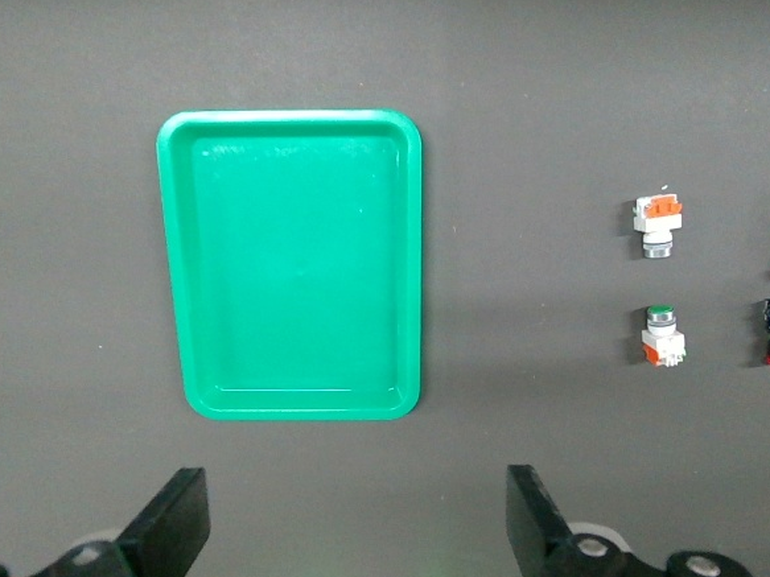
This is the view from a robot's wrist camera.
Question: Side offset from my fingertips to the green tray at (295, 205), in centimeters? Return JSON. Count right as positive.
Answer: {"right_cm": -9.2}

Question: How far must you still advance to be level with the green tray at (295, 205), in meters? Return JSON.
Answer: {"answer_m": 0.395}

